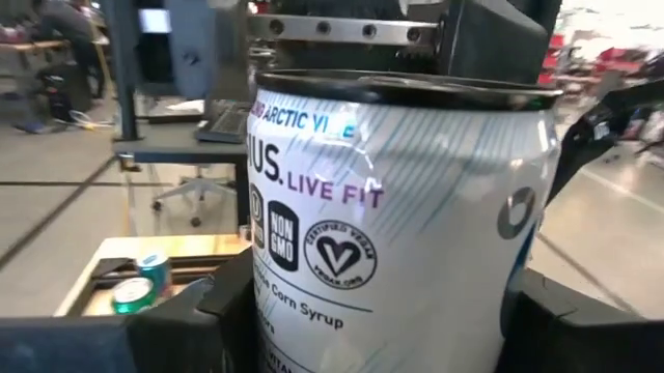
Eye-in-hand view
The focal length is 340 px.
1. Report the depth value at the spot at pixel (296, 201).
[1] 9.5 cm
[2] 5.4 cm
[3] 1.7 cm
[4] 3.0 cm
2
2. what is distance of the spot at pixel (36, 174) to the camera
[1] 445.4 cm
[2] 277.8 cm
2
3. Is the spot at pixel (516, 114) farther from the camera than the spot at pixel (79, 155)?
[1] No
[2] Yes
1
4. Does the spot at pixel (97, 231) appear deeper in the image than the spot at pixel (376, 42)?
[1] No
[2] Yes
2
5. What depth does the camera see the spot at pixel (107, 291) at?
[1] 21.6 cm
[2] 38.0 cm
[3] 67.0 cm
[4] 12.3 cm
3
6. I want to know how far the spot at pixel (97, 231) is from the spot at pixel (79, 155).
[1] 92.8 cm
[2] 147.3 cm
2
